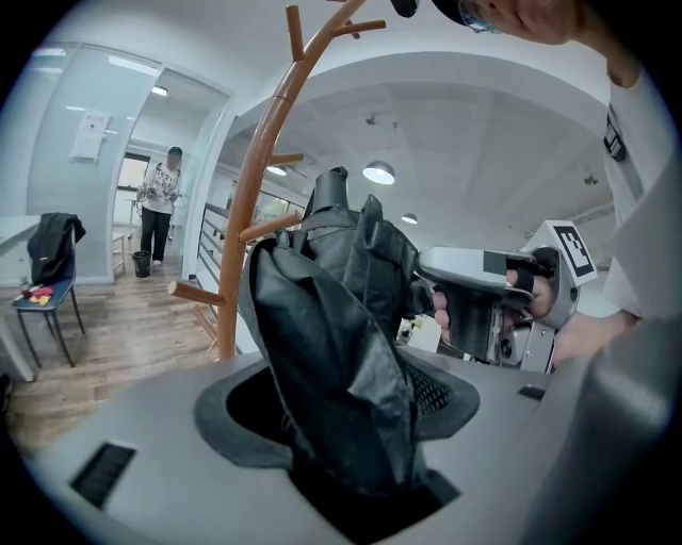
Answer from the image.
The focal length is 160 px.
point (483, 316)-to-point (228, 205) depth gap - 420 centimeters
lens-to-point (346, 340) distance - 9 centimeters
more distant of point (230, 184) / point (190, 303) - point (230, 184)
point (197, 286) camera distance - 164 centimeters
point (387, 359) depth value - 8 centimeters
